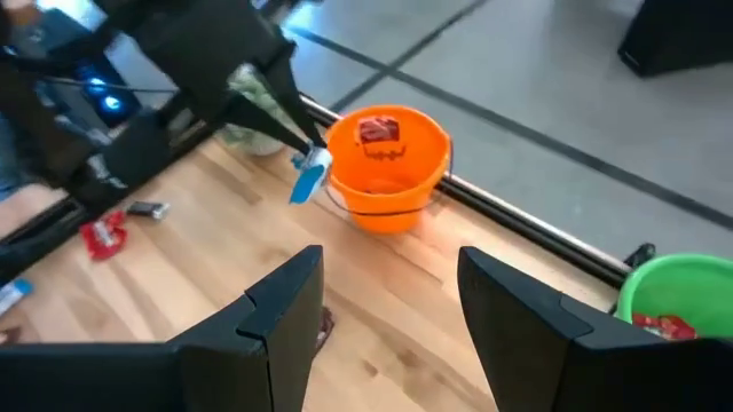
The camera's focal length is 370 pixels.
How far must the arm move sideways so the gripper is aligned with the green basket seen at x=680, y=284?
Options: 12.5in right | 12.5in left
12.5in right

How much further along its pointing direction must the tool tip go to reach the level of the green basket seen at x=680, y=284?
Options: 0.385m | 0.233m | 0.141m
0.233m

